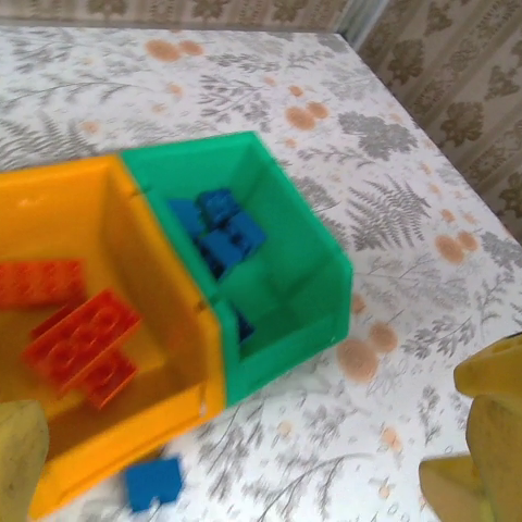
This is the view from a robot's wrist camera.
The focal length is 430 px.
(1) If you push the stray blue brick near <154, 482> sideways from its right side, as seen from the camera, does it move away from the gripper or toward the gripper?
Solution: Away from the gripper
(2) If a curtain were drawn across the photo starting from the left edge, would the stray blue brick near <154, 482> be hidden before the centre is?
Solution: Yes
